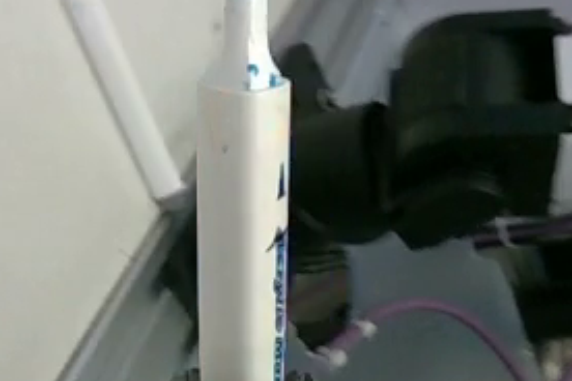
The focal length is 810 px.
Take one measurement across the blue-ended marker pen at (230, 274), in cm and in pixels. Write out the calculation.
Actual size ≈ 1.2 cm
Edges: (199, 274), (284, 274)
Size in the image = 284 - 199 = 85 px
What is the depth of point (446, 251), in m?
0.66
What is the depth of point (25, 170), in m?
0.28
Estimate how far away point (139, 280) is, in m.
0.32
